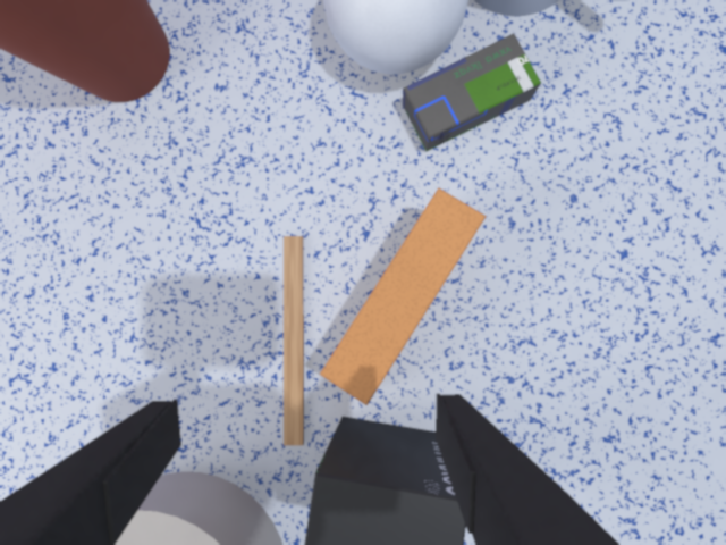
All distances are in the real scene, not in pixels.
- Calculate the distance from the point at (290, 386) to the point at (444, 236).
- 12 centimetres
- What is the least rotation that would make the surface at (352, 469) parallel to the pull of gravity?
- 0 deg
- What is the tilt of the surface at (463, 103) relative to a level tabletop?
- 0 deg
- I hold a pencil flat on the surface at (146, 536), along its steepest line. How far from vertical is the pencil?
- 90 deg
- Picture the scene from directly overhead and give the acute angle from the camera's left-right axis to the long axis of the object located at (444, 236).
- 57 deg
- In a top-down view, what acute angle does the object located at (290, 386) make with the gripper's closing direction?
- 90 deg
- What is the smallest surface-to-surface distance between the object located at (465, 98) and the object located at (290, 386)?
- 8 centimetres
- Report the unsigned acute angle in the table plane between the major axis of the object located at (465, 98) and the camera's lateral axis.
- 26 deg
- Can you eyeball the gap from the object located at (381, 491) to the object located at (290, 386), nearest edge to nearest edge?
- 2 centimetres
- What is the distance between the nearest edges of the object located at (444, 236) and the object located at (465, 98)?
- 3 centimetres
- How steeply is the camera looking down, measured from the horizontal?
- 84 deg
